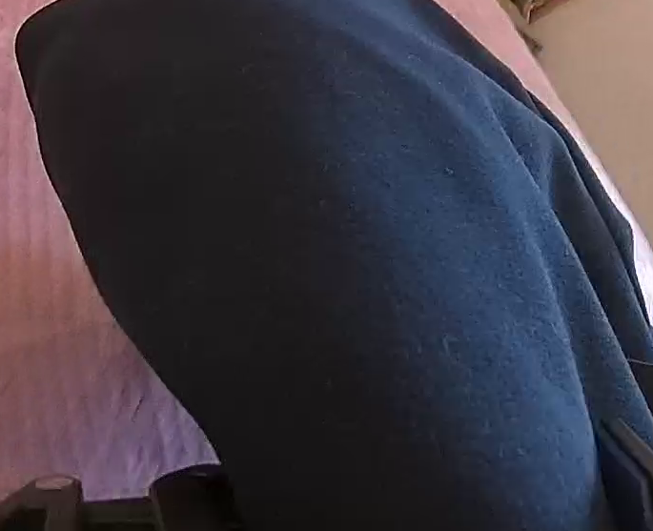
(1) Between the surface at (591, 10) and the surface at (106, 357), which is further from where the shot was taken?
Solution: the surface at (591, 10)
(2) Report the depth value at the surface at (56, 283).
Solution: 339 mm
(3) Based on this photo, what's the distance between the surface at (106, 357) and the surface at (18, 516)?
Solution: 249 mm
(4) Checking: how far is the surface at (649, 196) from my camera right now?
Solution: 1735 mm
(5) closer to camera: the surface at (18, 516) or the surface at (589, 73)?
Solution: the surface at (18, 516)
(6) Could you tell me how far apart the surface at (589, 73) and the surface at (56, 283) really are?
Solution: 1934 mm
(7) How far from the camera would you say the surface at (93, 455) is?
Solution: 296 mm
